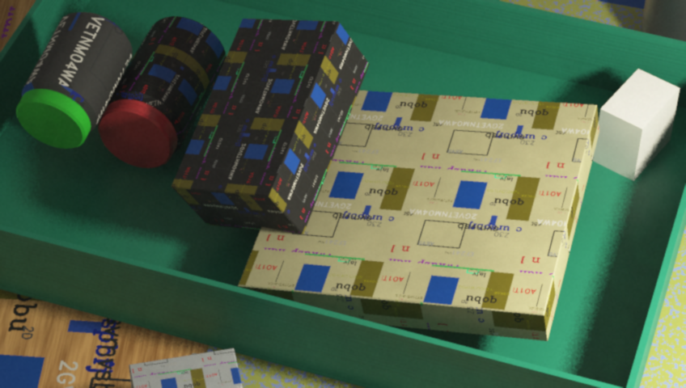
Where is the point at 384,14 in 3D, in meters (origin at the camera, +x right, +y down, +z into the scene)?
(0.038, -0.166, 1.754)

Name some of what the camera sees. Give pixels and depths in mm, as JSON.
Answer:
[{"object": "block", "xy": [636, 124], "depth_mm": 1610}, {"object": "box", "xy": [440, 216], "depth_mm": 1520}]

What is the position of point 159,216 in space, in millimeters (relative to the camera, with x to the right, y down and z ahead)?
(-156, 19, 1616)

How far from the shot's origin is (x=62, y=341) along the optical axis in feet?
5.002

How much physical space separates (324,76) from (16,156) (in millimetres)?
304

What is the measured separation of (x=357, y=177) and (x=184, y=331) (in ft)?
0.629

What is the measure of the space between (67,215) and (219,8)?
0.295 metres

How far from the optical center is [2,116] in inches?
65.89

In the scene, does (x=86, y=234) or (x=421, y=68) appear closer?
(x=86, y=234)

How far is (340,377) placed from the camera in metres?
1.496

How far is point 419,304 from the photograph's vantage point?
1.460 m

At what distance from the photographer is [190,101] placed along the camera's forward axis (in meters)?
1.638

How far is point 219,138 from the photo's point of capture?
60.62 inches

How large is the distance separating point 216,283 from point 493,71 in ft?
1.336

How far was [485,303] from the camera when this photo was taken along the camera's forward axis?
4.747ft

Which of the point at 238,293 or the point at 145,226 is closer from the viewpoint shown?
the point at 238,293

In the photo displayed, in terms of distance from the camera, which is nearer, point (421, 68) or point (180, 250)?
point (180, 250)

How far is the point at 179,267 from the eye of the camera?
62.04 inches
